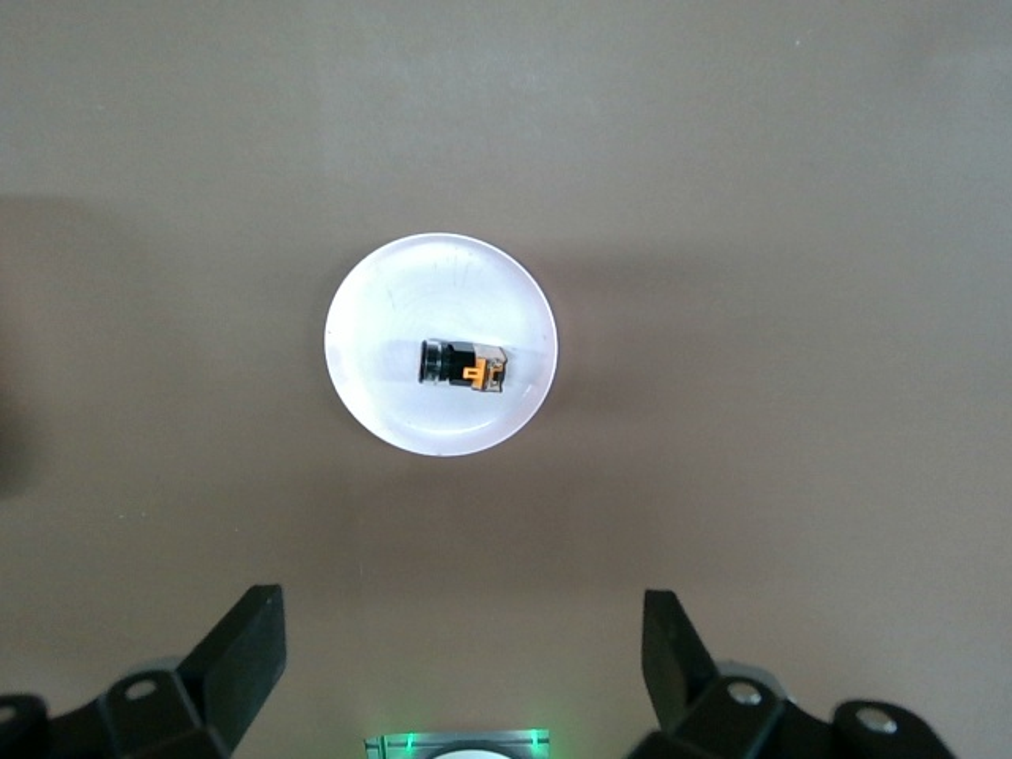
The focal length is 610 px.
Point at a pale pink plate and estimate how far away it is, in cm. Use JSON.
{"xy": [397, 302], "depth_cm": 48.9}
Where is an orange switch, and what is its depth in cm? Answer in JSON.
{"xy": [464, 366], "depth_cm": 47.2}
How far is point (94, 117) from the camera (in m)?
0.443
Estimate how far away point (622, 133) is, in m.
0.452
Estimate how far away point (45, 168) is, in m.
0.454
